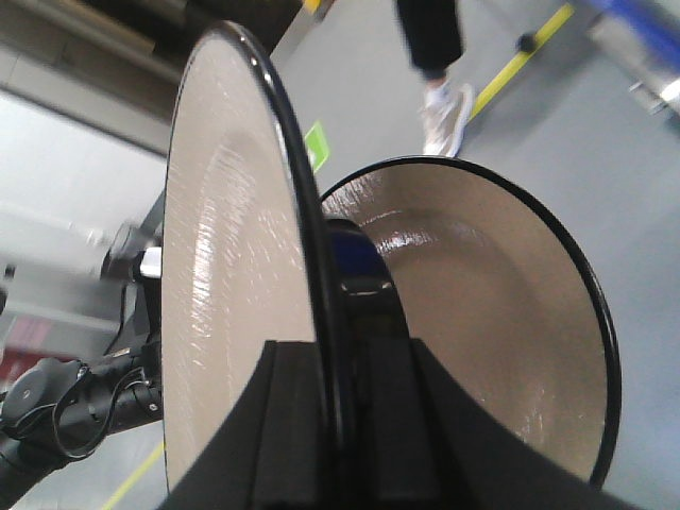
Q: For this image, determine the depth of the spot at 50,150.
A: The spot at 50,150 lies at roughly 3121 millimetres from the camera.
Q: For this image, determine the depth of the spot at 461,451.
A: The spot at 461,451 lies at roughly 76 millimetres from the camera.
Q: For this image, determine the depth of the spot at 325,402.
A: The spot at 325,402 lies at roughly 89 millimetres from the camera.
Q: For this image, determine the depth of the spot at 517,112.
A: The spot at 517,112 lies at roughly 1597 millimetres from the camera.
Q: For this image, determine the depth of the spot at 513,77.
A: The spot at 513,77 lies at roughly 1655 millimetres from the camera.
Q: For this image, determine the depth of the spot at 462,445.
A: The spot at 462,445 lies at roughly 77 millimetres from the camera.
